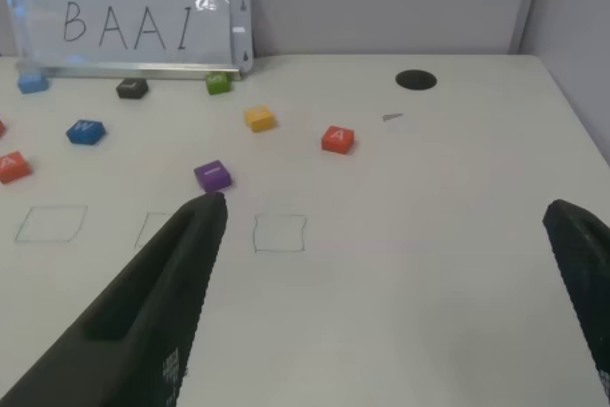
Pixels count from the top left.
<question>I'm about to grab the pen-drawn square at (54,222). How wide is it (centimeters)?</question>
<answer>Something like 6.1cm.</answer>
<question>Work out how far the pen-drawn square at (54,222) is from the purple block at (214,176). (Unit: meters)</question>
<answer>Best guess: 0.163m.</answer>
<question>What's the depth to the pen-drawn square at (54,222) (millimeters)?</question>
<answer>429mm from the camera.</answer>
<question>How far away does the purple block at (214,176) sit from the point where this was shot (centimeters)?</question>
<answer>The camera is 45.4cm from the purple block at (214,176).</answer>
